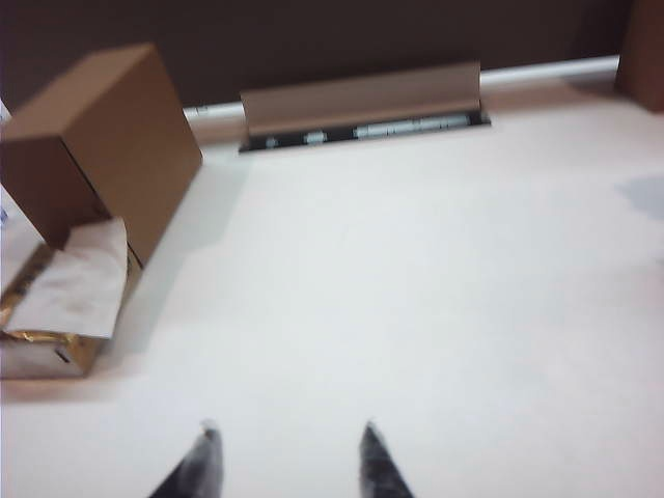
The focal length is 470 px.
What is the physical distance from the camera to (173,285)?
50.7 cm

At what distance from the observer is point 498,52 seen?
73.5 centimetres

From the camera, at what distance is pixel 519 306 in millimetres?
422

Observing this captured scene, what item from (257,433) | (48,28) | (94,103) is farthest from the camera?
(48,28)

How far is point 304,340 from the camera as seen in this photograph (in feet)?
1.397

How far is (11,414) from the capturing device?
1.337ft

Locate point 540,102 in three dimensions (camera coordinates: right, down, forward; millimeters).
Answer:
(302, -217, 708)

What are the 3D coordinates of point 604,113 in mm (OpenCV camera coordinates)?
(369, -185, 657)

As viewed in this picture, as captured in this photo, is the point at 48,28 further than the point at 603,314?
Yes

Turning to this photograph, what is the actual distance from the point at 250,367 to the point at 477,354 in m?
0.193

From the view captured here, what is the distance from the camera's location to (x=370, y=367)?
0.394m

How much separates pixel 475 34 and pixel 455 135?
17.4 cm

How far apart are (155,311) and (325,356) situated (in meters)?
0.190

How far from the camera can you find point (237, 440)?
36.2 centimetres

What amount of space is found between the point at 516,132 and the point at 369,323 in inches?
15.11

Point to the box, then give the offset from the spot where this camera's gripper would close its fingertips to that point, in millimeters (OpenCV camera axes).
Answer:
(98, 135), offset (-228, -148, 373)

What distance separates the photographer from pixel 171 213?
1.965ft

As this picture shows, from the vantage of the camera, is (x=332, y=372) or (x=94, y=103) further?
(x=94, y=103)
